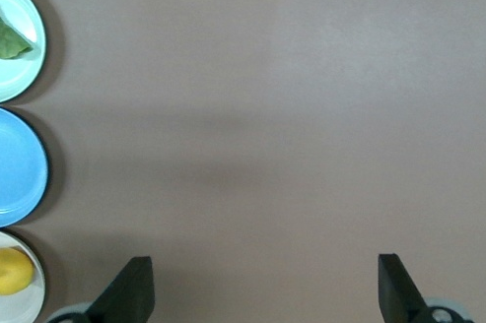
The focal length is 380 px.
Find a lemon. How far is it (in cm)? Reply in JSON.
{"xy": [6, 267], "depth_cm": 58.5}
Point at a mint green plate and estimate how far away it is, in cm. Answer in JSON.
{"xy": [1, 80], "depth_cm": 58.8}
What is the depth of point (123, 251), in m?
0.626
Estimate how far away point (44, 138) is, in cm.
60.6
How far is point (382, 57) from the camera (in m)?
0.588
